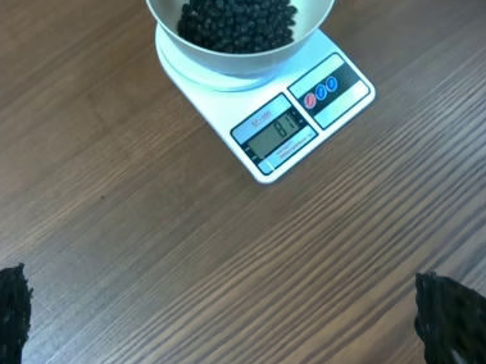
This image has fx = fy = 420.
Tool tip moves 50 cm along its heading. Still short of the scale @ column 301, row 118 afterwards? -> no
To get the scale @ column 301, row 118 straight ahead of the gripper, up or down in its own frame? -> down
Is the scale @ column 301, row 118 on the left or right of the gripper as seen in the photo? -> right
